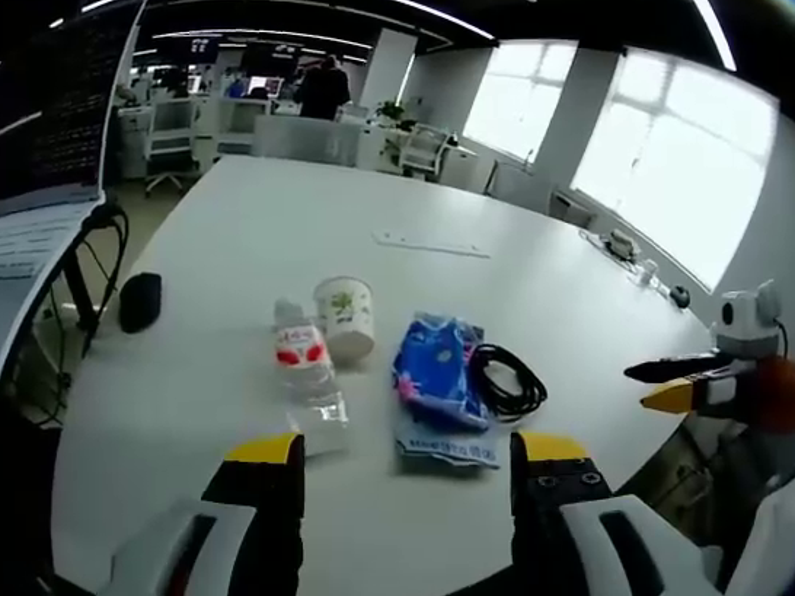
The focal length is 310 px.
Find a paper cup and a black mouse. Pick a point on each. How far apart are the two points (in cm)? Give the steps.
Paper cup: pixel (342, 298), depth: about 33.4 cm
Black mouse: pixel (144, 312), depth: about 26.3 cm
Offset in the image plane: about 23.8 cm
Depth offset = 33.4 - 26.3 = 7.1 cm
Distance = sqrt(offset in the image plane^2 + depth offset^2) = sqrt(23.8^2 + 7.1^2) = 24.8 cm
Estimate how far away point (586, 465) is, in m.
0.069
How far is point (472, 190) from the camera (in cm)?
374.9
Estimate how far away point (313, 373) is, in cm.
25.6
